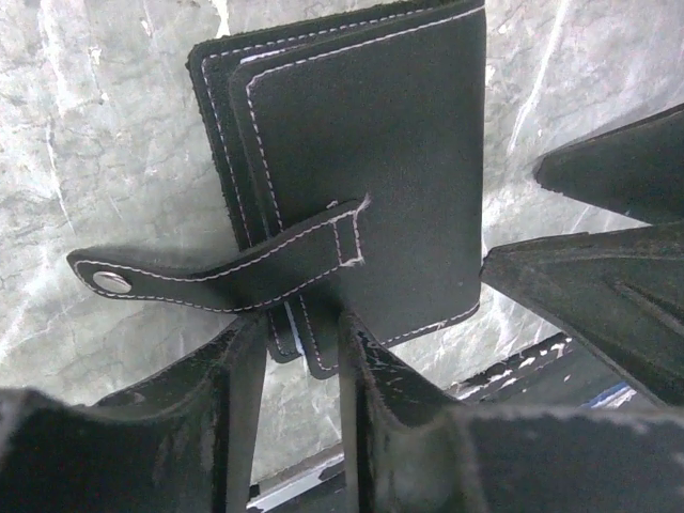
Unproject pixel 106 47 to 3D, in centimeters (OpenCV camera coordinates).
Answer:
(-5.6, -4.9, 10.6)

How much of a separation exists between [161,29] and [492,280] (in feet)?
0.377

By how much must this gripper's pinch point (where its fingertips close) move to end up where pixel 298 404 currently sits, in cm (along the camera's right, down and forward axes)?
(-0.4, 3.9, 2.8)

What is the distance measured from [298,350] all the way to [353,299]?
0.025m

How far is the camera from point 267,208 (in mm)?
120

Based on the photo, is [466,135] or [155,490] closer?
[155,490]

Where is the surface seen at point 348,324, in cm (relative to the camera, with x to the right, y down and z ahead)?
(0.2, 1.8, 12.3)

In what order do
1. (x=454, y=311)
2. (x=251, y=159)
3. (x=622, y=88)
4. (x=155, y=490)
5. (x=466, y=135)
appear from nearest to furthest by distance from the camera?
(x=155, y=490)
(x=251, y=159)
(x=466, y=135)
(x=454, y=311)
(x=622, y=88)

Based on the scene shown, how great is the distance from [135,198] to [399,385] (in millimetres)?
85

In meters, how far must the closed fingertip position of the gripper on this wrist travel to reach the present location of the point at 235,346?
0.048

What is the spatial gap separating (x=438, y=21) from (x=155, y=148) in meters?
0.080

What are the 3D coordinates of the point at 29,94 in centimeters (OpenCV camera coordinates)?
(-7.2, -3.7, 10.2)

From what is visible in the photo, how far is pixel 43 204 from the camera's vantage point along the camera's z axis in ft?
0.366

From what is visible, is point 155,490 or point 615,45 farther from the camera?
point 615,45

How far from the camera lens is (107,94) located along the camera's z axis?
10.9 cm

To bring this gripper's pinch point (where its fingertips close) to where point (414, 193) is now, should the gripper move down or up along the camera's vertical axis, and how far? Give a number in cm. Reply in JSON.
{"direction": "up", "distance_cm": 3.7}

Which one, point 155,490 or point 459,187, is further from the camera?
point 459,187

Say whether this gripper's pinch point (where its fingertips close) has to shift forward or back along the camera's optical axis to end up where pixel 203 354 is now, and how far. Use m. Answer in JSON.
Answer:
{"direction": "back", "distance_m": 0.050}

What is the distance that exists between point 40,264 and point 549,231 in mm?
192

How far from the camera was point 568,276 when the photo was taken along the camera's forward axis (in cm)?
12.7

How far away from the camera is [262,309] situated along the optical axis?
13.1 centimetres

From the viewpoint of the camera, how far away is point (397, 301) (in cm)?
15.3

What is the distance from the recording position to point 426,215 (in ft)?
0.469

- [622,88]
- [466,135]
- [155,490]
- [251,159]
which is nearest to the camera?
[155,490]

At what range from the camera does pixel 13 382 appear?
12.4 cm

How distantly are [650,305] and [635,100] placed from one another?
12.3 cm

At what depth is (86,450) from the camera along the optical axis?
3.9 cm
